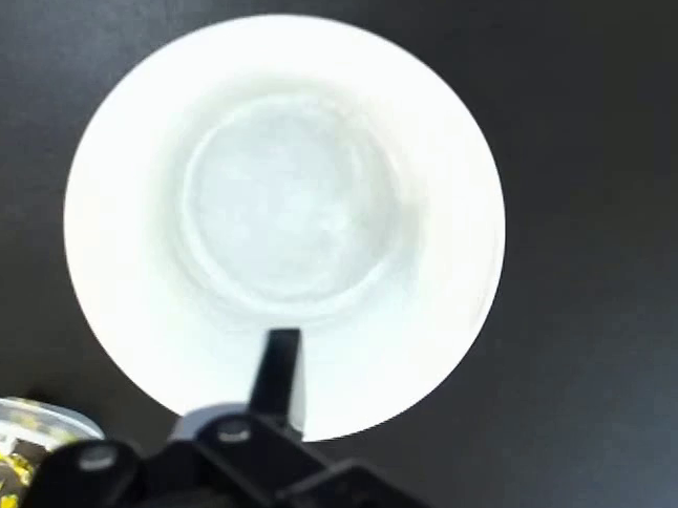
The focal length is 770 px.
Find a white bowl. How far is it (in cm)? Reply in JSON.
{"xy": [287, 200], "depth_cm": 35.7}
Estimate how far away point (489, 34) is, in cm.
34.9
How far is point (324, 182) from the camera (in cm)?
35.5
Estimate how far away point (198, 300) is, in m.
0.35
